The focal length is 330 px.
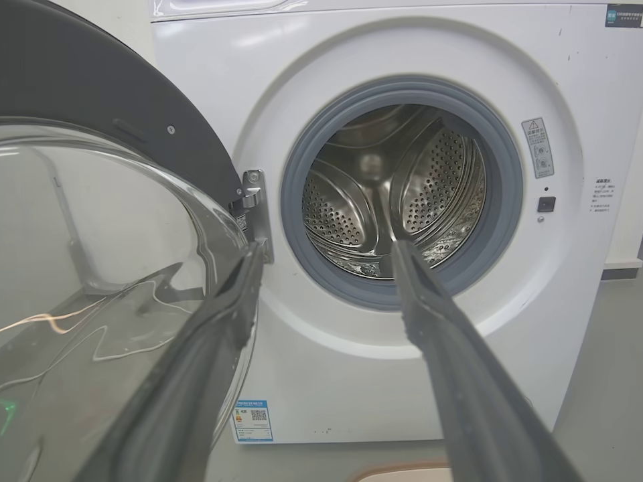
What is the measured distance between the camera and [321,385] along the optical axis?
570 mm

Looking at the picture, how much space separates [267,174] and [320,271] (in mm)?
165

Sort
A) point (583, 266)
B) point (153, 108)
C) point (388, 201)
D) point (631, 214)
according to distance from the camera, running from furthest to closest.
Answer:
point (631, 214) > point (388, 201) > point (583, 266) > point (153, 108)

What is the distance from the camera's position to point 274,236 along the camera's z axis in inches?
19.22

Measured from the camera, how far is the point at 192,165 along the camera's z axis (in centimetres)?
33.1

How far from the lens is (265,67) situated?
0.386 metres

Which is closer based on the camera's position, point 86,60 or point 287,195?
point 86,60

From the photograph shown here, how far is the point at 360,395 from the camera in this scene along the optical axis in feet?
1.886

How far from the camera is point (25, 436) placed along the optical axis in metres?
0.222

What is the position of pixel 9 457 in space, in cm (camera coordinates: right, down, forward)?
(-20.5, 14.2, 21.2)

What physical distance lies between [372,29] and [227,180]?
0.798ft

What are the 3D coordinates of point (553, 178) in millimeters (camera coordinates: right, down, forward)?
(319, -86, 434)

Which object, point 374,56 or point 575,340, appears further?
point 575,340

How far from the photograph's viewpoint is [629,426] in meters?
0.623

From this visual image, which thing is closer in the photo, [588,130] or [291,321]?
[588,130]

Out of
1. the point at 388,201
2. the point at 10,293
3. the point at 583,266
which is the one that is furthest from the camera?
the point at 388,201

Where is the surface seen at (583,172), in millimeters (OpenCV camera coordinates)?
(346, -91, 412)

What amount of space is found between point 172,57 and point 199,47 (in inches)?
1.40

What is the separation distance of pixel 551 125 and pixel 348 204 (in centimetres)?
49.9

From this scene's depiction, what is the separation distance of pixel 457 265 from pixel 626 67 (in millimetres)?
329

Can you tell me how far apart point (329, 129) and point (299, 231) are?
0.150m

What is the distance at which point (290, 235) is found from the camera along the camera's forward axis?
0.487 m

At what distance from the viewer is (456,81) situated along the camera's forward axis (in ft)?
1.291
